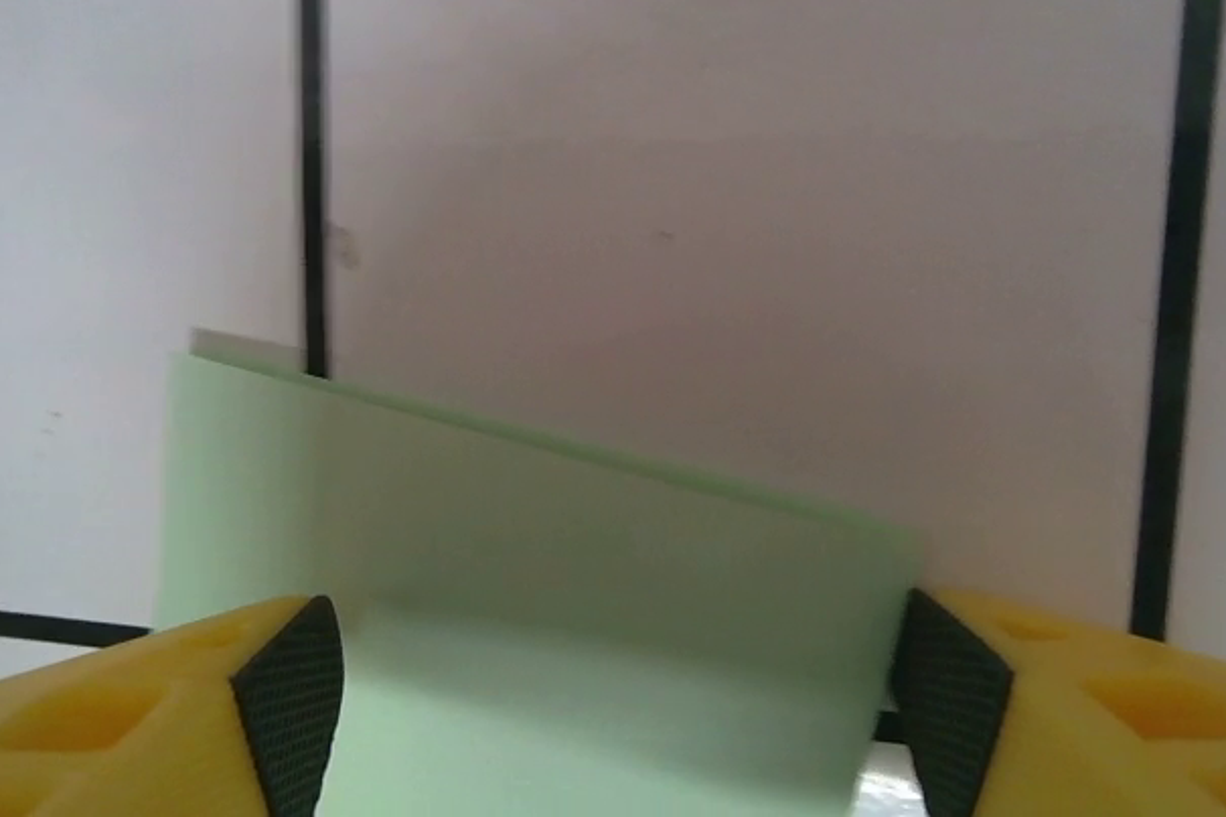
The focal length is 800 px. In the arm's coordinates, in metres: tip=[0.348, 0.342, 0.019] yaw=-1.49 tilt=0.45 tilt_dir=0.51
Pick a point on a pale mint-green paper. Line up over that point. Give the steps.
Pale mint-green paper: at (588, 633)
Going straight down, the gripper lands at: (627, 612)
Gap right in the image ≈ -0.005 m
Gap up in the image ≈ -0.003 m
Image right, in the arm's axes = (cos(yaw), sin(yaw)) = (cos(-1.49), sin(-1.49)) = (0.081, -0.997)
Image up, in the arm's axes = (-sin(yaw), cos(yaw)) = (0.997, 0.081)
Move = gap right * image right + gap up * image up = -0.005 * (0.081, -0.997) + (-0.003) * (0.997, 0.081) = (-0.003, 0.005) m
Target = tip + move = (0.348, 0.342) + (-0.003, 0.005) = (0.345, 0.347) m
Length of the move = sqrt((-0.003)^2 + 0.005^2) = 0.006 m
Lined up to begin with (within 0.02 m)? 0.006 < 0.02, so yes
